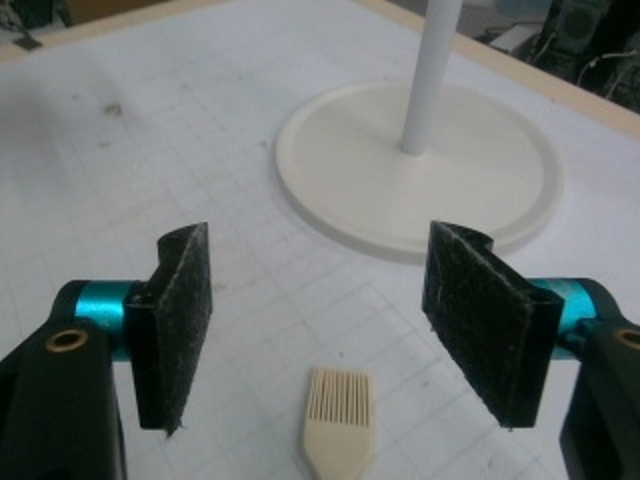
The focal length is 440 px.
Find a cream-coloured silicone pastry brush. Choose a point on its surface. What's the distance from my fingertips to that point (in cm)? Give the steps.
Where the fingertips would meet: pixel (309, 264), depth ≈ 11.2 cm
Cream-coloured silicone pastry brush: pixel (341, 423), depth ≈ 20.2 cm
Ahead = object depth - fingertip depth = 20.2 - 11.2 = 9.0 cm
Right of the fingertips ≈ 2.2 cm
Down from the fingertips ≈ 7.9 cm
Straight-line distance = √(ahead² + right² + down²) = √(9.0² + 2.2² + 7.9²) = 12.2 cm
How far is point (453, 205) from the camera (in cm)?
28.6
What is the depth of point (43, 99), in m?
0.427
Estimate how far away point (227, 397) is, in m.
0.219
